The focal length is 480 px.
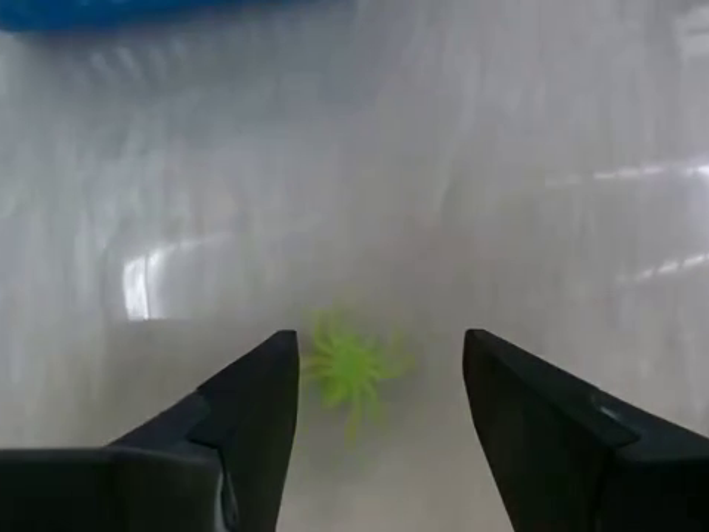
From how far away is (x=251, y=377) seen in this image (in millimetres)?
80

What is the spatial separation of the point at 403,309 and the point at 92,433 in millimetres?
76

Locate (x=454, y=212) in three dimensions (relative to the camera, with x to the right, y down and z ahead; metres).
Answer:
(0.026, -0.014, 0.125)

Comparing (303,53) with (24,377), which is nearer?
(24,377)

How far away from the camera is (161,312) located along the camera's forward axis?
10.8cm

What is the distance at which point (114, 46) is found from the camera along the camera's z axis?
4.41 inches

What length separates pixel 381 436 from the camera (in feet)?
0.374

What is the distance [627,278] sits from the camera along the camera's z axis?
5.19 inches

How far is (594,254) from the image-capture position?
0.131 m

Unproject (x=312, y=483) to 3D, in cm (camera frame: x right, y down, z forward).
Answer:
(-1.0, 5.0, 10.9)

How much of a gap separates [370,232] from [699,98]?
108 mm

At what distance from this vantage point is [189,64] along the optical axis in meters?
0.115

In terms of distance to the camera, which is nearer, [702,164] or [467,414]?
[467,414]

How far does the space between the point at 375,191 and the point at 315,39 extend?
0.139ft

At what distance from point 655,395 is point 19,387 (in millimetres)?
155

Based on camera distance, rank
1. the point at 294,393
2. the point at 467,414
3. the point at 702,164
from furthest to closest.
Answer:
the point at 702,164, the point at 467,414, the point at 294,393

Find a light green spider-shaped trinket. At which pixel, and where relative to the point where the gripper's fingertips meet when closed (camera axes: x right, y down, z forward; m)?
[347,371], offset (-0.008, 0.005, 0.005)

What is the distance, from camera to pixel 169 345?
0.107 m
